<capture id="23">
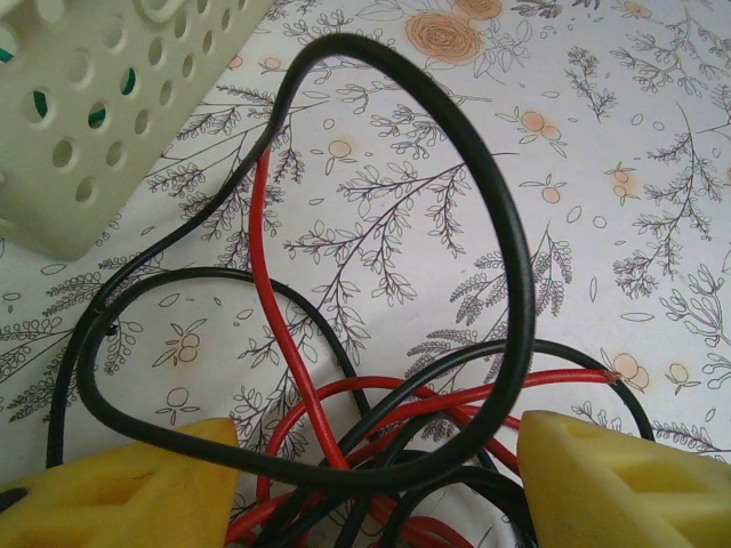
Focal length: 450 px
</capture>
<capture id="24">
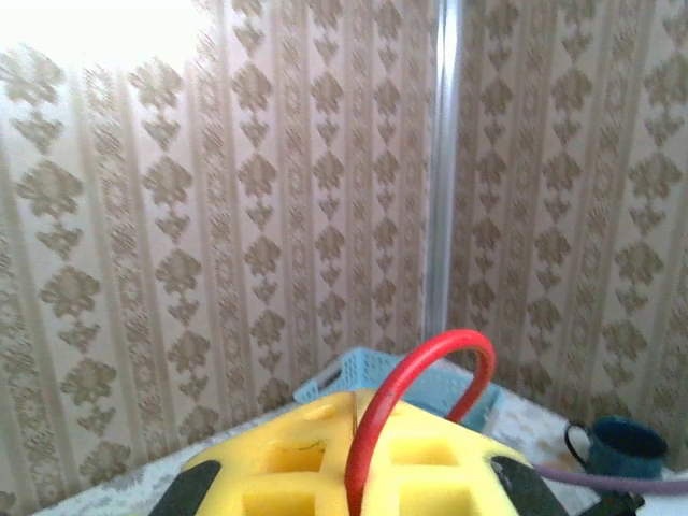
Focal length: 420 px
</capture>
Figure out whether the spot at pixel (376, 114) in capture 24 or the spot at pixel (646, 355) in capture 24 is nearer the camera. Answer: the spot at pixel (646, 355) in capture 24
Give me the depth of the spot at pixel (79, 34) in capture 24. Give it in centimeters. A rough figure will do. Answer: 50 centimetres
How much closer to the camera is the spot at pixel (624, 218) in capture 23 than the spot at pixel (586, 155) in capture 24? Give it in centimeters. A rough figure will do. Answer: 51 centimetres
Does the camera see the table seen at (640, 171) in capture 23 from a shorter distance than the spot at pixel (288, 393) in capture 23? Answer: no
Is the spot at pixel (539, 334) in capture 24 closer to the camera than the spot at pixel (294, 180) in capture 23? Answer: no
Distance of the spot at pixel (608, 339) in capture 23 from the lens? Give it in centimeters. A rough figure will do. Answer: 16 centimetres
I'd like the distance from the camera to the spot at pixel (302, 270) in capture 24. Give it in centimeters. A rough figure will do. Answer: 78 centimetres
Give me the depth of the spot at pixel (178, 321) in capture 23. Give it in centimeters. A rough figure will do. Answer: 14 centimetres
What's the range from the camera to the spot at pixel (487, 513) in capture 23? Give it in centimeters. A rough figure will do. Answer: 12 centimetres
